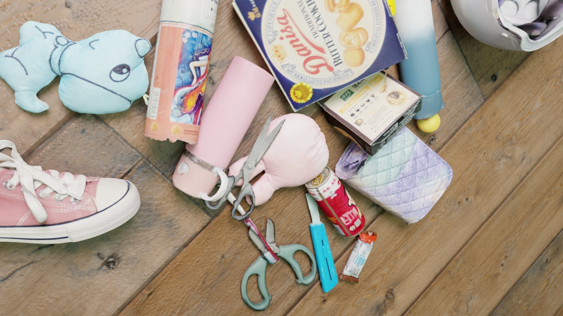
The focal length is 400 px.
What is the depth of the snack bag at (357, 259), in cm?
76.0
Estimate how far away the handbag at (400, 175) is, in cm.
71.3
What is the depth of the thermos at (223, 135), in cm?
55.9
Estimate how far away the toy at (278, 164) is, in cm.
62.3
